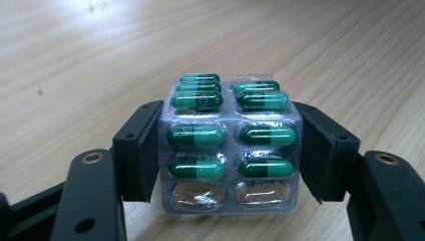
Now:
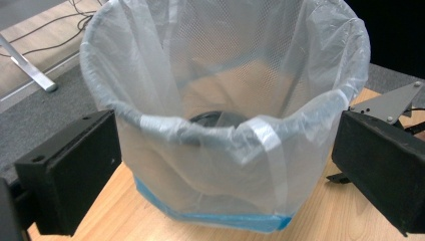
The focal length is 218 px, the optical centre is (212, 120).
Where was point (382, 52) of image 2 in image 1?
out of view
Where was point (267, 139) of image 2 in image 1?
out of view
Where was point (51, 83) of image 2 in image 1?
out of view
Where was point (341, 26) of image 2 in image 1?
out of view
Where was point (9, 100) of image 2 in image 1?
out of view
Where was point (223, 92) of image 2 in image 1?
out of view
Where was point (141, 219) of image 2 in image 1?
out of view
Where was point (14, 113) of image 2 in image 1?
out of view
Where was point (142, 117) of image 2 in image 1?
out of view
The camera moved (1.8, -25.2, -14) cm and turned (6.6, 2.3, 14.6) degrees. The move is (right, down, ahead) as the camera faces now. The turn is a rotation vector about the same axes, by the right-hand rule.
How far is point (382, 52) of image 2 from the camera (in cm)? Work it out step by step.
Match in image 1: out of view, so can't triangulate
Depth by eye ~ 109.1 cm
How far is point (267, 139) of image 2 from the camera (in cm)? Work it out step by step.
Match in image 1: out of view, so can't triangulate
Depth by eye ~ 11.7 cm
